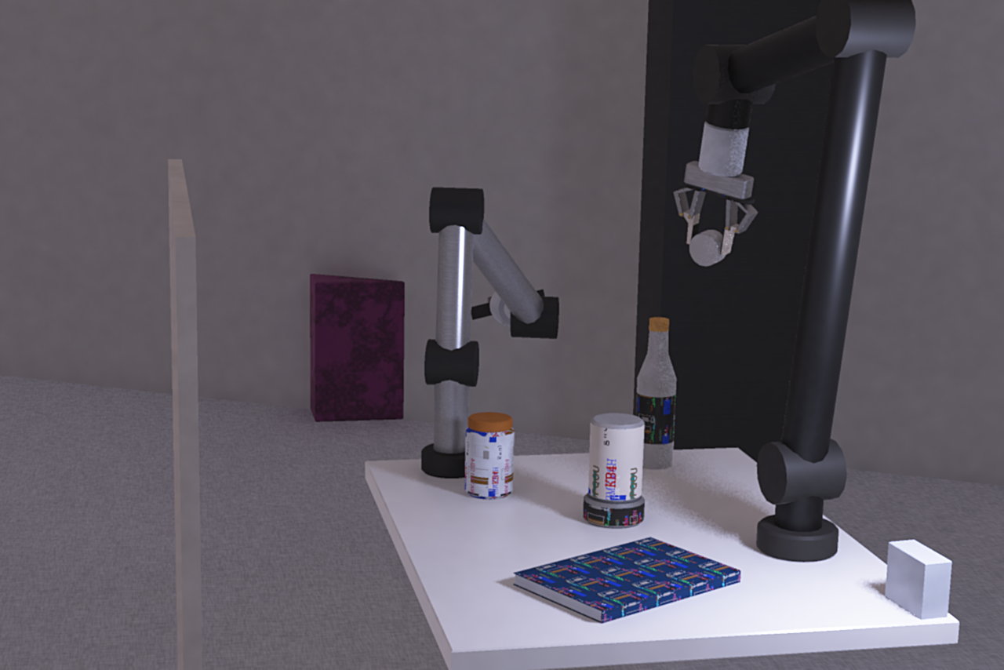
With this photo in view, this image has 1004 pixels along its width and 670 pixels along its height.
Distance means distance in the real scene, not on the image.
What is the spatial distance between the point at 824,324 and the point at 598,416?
0.367 m

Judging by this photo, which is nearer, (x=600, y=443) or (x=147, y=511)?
(x=600, y=443)

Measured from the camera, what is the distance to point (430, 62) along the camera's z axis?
5.036 meters

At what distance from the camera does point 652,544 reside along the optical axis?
2177 millimetres

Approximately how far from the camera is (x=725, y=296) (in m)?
3.631

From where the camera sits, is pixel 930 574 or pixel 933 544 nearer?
pixel 930 574

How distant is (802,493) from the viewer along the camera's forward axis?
2157 mm

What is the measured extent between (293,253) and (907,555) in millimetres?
3545

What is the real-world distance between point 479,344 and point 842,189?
316.1 centimetres

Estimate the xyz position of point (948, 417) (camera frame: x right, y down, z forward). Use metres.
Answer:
(1.262, 0.234, 4.712)

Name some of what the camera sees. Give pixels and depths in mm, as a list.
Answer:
- can (616,457): 2269 mm
- jar (489,456): 2387 mm

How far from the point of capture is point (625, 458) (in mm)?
2271

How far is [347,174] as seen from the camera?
5194 millimetres

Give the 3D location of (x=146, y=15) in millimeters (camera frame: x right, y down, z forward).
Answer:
(-1136, -1021, 5327)

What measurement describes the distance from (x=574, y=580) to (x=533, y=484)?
461 mm

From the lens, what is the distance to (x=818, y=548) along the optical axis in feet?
7.093

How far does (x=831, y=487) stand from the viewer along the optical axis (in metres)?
2.169
